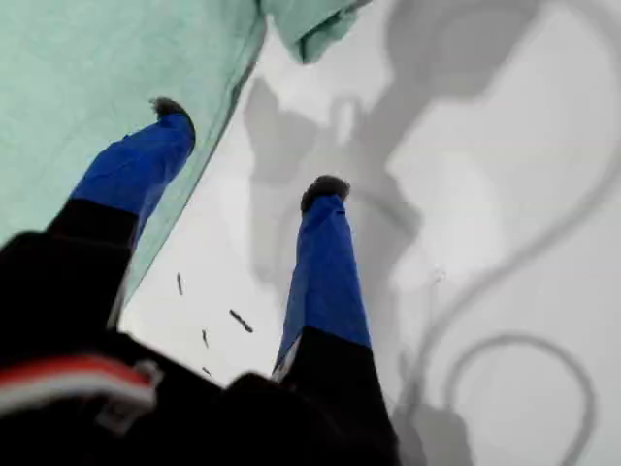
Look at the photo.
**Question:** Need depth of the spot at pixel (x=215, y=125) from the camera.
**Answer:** 23.9 centimetres

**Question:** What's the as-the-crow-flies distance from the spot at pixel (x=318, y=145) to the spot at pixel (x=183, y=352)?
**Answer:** 17.0 centimetres

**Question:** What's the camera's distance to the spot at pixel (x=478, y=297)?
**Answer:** 20.5 centimetres

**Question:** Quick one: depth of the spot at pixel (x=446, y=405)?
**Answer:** 22.5 centimetres

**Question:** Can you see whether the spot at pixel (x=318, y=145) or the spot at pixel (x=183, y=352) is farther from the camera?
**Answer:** The spot at pixel (x=183, y=352)

